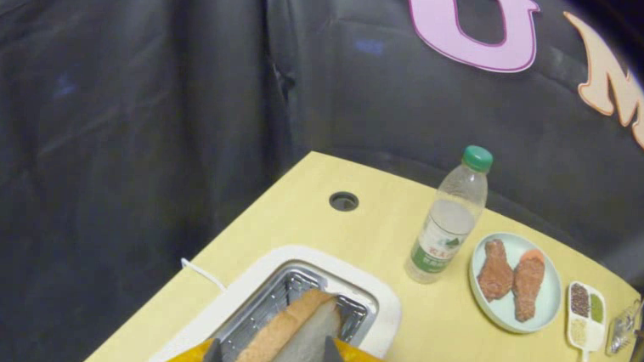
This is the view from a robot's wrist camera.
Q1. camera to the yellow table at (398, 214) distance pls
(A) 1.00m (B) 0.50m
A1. B

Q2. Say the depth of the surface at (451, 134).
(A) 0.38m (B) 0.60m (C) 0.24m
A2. B

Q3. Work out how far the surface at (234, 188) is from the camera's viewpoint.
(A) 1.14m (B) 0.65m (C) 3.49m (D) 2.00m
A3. B

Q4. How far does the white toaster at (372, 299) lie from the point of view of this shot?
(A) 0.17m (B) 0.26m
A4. A

